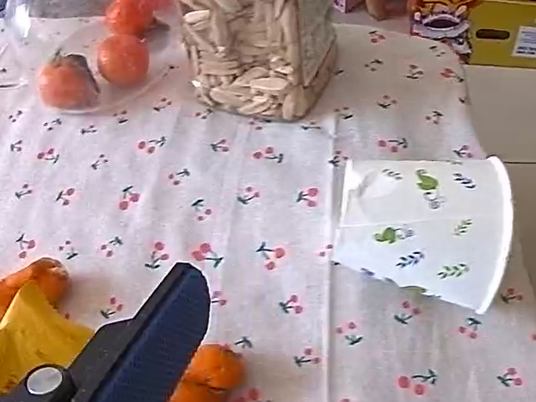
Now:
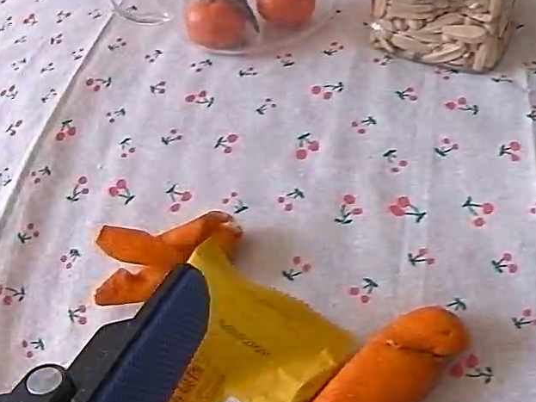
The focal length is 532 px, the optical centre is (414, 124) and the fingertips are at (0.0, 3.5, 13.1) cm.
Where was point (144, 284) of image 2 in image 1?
out of view
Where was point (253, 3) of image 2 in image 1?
[94, 65]
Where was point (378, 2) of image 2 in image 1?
[193, 60]
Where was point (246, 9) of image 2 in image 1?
[86, 71]
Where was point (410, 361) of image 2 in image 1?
[192, 393]
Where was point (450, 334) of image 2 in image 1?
[221, 370]
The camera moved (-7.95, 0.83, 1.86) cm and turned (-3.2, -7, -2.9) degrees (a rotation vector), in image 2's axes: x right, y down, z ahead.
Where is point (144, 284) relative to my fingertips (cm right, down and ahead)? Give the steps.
In image 1: out of view, so can't triangulate
Depth by eye ~ 21.3 cm
Right of the camera ~ -12.4 cm
Down from the camera ~ 7.4 cm
Offset = (right, down, depth) - fingertips = (-12.4, 7.4, 21.3) - (0.0, 3.5, 13.1) = (-12.4, 3.9, 8.2) cm
Is that point where the fingertips would close? no
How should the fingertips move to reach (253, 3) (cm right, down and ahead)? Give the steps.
In image 1: (94, 65)
Lens distortion: too large to triangulate
Depth by eye ~ 32.6 cm
Right of the camera ~ -10.4 cm
Down from the camera ~ -7.8 cm
Offset = (right, down, depth) - fingertips = (-10.4, -7.8, 32.6) - (0.0, 3.5, 13.1) = (-10.4, -11.3, 19.5) cm
Is that point where the fingertips would close? no
